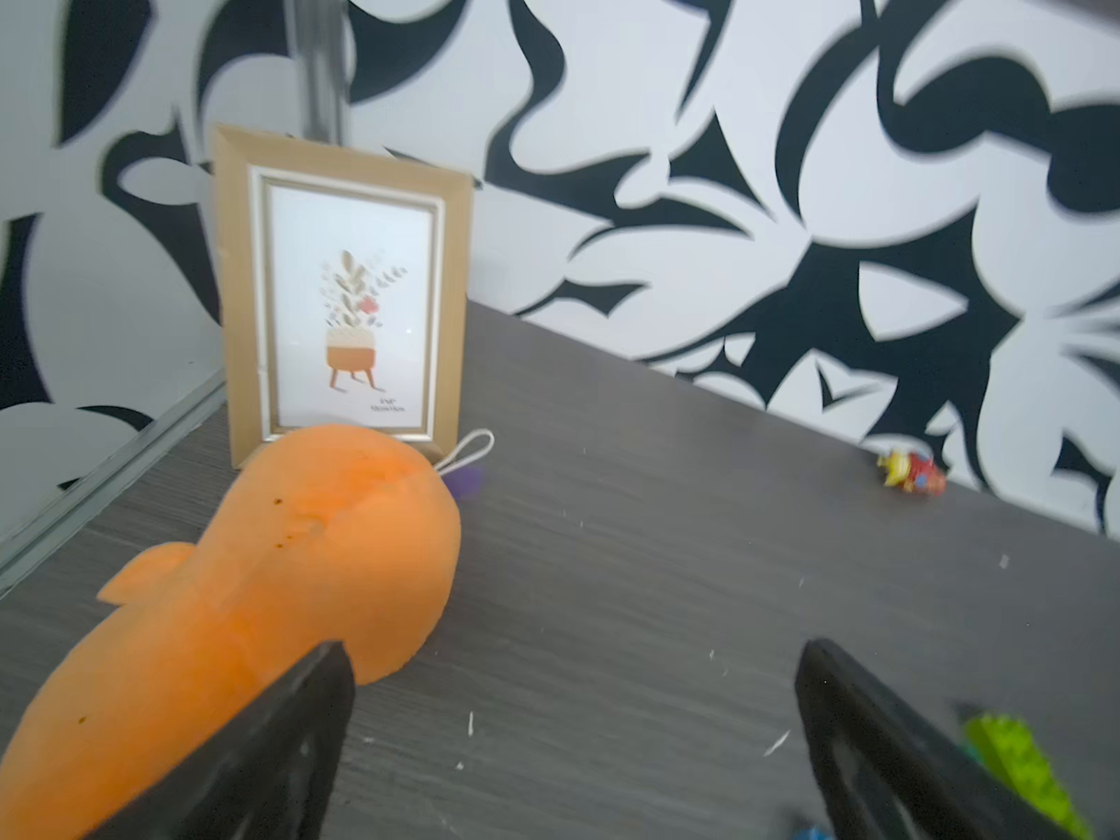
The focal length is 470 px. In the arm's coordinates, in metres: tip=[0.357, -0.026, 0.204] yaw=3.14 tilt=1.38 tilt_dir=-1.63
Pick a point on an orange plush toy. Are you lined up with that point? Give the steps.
Orange plush toy: pixel (317, 554)
Where the gripper would land if lowered vertically: below the picture
Error right in the picture ~ -0.081 m
Error up in the picture ~ 0.075 m
Picture right, in the arm's axes = (cos(yaw), sin(yaw)) = (cos(3.14), sin(3.14)) = (-1.000, 0.002)
Picture up, in the arm's axes = (-sin(yaw), cos(yaw)) = (-0.002, -1.000)
Move = error right * picture right + error up * picture up = -0.081 * (-1.000, 0.002) + 0.075 * (-0.002, -1.000) = (0.081, -0.075) m
New position = tip + move = (0.357, -0.026) + (0.081, -0.075) = (0.438, -0.101) m
Length of the move = sqrt(0.081**2 + (-0.075)**2) = 0.110 m
Lined up (within 0.02 m)? 0.110 >= 0.02, so no
